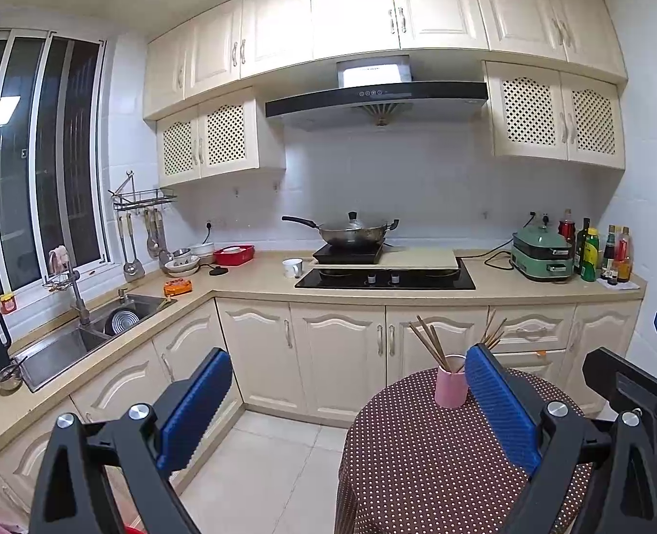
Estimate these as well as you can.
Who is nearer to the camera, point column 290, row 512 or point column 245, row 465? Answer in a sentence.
Point column 290, row 512 and point column 245, row 465 differ in depth, and the closer of them is point column 290, row 512.
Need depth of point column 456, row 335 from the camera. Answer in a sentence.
Point column 456, row 335 is at a depth of 106.3 cm.
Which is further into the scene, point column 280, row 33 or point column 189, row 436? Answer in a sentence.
Between point column 280, row 33 and point column 189, row 436, the object deeper in the scene is point column 280, row 33.
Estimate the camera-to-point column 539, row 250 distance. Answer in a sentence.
The camera is separated from point column 539, row 250 by 100.7 cm.
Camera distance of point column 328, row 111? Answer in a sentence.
In this image, the depth of point column 328, row 111 is roughly 113.2 cm.
